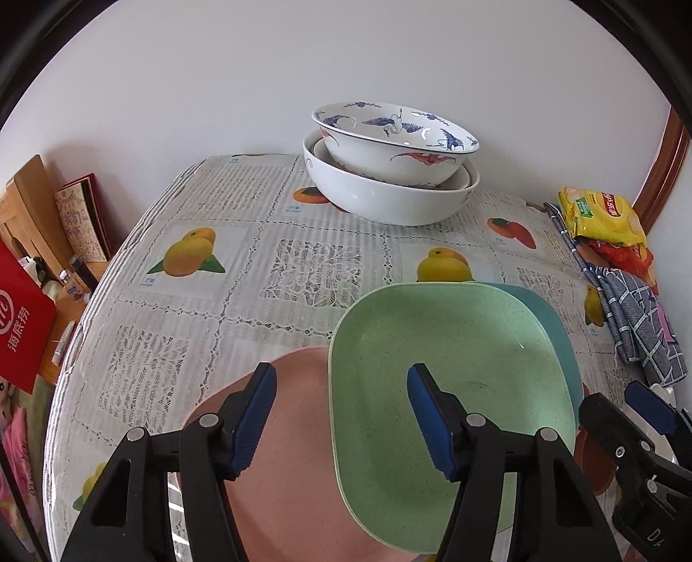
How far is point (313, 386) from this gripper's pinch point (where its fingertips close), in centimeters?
3.8

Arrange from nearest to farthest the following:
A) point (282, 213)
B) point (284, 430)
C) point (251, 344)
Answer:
1. point (284, 430)
2. point (251, 344)
3. point (282, 213)

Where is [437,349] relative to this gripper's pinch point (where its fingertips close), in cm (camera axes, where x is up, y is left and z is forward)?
(0.5, -5.9, 2.4)

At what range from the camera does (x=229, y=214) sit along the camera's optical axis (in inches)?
10.47

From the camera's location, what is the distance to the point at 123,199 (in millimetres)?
398

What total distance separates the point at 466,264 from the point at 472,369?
0.404ft

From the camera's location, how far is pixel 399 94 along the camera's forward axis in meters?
0.28

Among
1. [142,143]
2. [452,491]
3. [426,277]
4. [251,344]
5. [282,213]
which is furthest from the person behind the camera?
[142,143]

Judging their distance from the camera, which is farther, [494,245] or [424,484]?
[494,245]

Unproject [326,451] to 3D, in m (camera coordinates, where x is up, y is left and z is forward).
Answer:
(-0.088, 0.009, 0.140)

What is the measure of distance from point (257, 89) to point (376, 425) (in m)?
0.43

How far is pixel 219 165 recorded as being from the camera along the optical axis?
33.5cm

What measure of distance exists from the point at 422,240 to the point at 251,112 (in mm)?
314

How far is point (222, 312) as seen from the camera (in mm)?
195

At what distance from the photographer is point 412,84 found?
27.1 centimetres

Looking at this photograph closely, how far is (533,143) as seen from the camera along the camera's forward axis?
30.2 cm

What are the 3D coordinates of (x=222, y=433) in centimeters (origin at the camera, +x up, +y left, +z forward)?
(-4.1, 3.7, 6.9)

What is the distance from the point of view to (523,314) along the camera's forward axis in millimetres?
144

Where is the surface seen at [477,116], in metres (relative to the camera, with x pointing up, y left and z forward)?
(0.281, -0.206, 0.292)

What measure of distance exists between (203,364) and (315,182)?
0.19 meters

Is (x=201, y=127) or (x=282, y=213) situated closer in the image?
(x=282, y=213)

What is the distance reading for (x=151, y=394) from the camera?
0.15 m

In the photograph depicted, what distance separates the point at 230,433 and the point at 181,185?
36.8 cm

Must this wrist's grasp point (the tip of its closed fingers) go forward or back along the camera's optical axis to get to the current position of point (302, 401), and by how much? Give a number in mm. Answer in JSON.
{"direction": "forward", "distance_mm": 24}

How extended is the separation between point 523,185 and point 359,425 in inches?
19.00

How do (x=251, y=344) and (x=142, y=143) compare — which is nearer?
(x=251, y=344)

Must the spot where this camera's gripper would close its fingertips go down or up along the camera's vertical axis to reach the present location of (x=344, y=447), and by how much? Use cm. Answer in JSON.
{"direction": "down", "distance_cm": 2.9}
